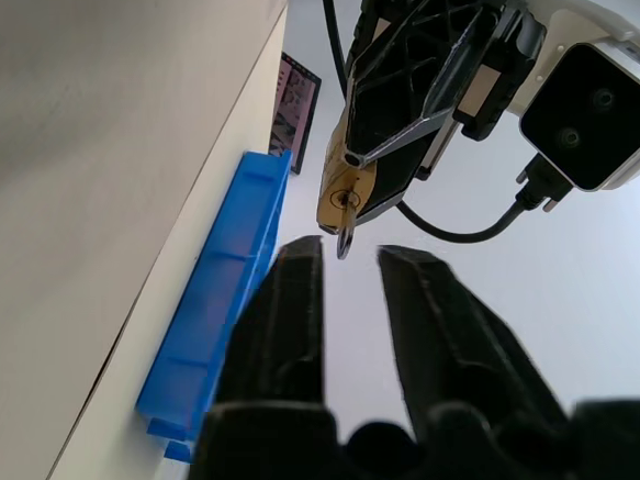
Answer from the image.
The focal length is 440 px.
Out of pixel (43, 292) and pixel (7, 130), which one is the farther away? pixel (43, 292)
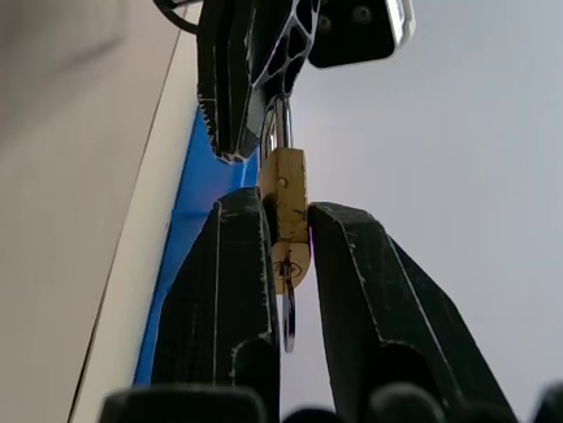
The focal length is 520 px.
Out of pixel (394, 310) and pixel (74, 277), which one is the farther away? pixel (74, 277)
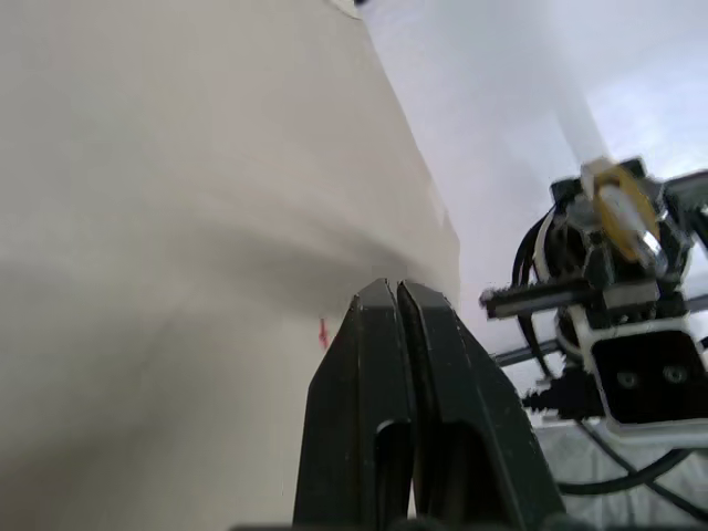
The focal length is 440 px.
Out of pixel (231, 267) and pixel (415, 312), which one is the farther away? pixel (231, 267)
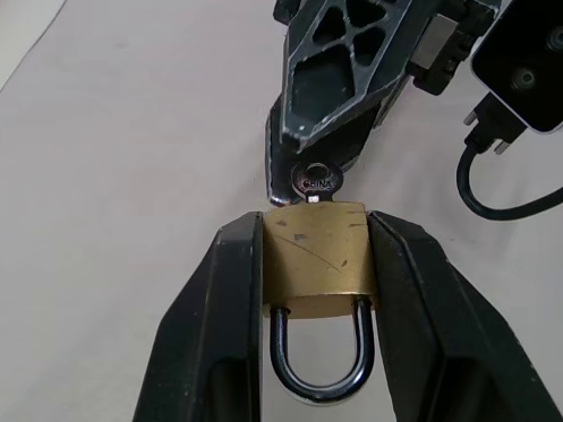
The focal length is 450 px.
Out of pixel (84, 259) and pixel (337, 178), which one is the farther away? pixel (84, 259)
